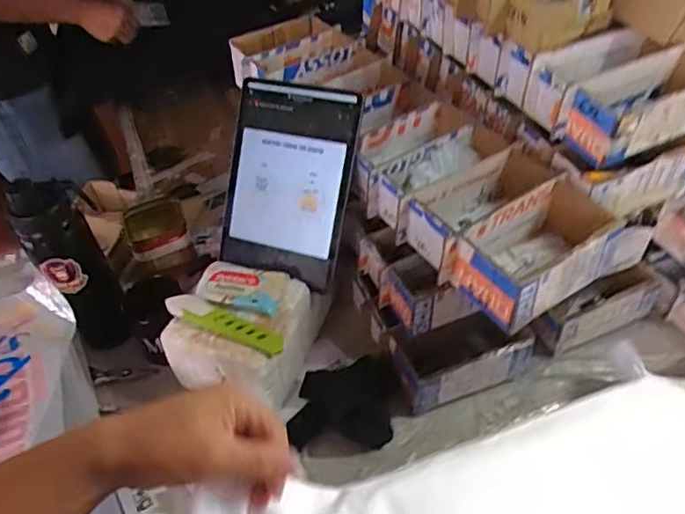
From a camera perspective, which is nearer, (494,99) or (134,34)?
(494,99)

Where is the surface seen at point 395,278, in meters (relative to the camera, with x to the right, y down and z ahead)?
(0.062, 0.025, 0.714)

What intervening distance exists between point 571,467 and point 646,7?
543mm

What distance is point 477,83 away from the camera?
84.1 centimetres

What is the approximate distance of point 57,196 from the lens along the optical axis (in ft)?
2.19

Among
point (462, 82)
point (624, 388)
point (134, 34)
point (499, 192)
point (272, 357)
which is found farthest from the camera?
point (134, 34)

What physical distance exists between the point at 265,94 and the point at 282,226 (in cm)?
17.0

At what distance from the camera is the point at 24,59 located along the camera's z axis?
137.5 cm

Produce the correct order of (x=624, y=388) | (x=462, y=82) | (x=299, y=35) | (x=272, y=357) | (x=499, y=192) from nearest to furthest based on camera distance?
(x=624, y=388) → (x=272, y=357) → (x=499, y=192) → (x=462, y=82) → (x=299, y=35)

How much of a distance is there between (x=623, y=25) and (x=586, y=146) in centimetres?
15.8

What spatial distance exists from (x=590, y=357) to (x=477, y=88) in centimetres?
39.1

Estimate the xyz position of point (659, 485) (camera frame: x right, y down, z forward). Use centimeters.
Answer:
(25.3, 18.2, 49.1)

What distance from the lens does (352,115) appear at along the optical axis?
73.5 cm

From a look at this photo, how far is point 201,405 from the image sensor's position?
39.5 centimetres

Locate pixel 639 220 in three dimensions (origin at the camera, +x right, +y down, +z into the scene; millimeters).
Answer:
(355, -44, 735)

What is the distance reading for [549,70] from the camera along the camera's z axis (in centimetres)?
69.3

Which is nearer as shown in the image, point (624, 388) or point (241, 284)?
point (624, 388)

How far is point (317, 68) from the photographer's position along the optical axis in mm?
908

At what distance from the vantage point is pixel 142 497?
0.68 metres

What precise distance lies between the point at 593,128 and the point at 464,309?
247 millimetres

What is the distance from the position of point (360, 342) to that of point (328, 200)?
0.21 m

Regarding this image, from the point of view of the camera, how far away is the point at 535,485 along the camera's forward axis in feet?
1.55
